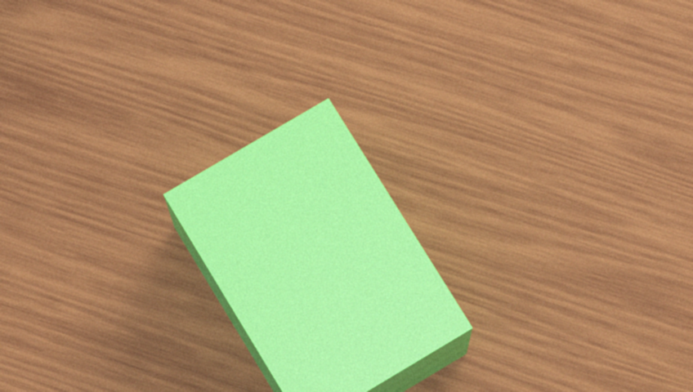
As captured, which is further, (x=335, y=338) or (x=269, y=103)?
(x=269, y=103)

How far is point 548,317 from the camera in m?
0.682

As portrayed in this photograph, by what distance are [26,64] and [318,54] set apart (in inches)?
3.30

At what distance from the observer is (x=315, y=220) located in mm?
649

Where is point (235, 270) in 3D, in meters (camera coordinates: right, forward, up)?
(-0.029, 0.646, -0.020)

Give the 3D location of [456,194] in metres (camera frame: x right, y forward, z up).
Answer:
(0.031, 0.691, 0.000)

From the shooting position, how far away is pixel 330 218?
2.130ft

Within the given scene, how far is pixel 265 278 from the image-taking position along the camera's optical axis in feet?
2.118

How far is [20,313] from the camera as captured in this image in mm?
683

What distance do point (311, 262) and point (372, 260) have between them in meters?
0.016

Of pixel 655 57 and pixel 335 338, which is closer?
pixel 335 338

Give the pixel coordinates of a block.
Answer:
(318, 263)

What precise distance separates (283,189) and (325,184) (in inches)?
0.44

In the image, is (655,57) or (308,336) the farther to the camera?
(655,57)

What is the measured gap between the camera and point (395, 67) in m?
0.700

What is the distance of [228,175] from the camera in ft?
2.140

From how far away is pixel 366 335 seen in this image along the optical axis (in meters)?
0.642

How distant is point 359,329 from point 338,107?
8.2cm
